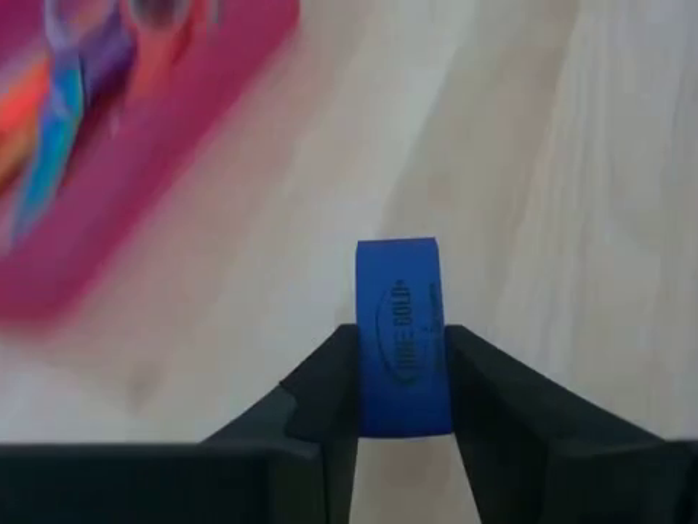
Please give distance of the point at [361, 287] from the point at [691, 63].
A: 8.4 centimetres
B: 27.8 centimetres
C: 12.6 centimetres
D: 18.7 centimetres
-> D
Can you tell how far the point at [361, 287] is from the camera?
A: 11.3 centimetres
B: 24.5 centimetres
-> A
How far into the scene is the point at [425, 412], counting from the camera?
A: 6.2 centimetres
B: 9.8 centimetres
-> B
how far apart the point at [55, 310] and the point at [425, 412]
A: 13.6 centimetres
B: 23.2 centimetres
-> A
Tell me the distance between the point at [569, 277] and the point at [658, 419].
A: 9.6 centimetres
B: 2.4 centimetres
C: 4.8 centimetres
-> C
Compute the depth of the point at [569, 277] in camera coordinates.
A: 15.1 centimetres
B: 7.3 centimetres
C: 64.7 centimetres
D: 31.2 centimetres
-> A
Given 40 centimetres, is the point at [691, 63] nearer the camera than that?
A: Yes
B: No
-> A
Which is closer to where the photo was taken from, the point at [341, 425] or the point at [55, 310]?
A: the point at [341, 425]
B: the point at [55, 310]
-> A
